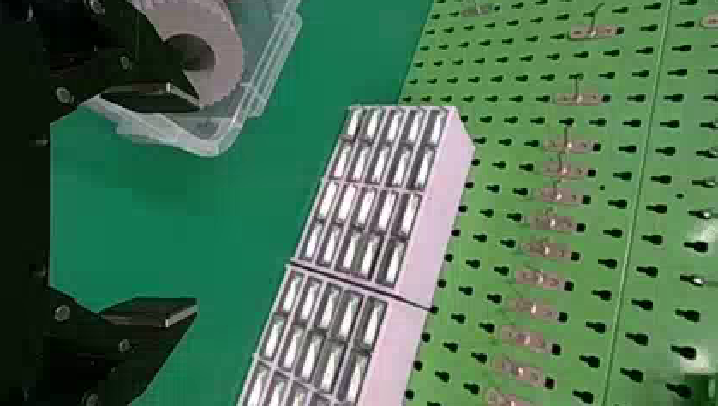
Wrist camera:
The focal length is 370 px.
Input: Let me know the depth of pixel [614, 281]. Reply in plain English.
Output: Maybe 21.8 in.
Input: 20 in — is pixel [561, 170] closer than that to the camera? True or false?
Output: false
Input: Depth to pixel [679, 232], please. Reply in plain English.
Output: Roughly 21.1 in from the viewpoint.
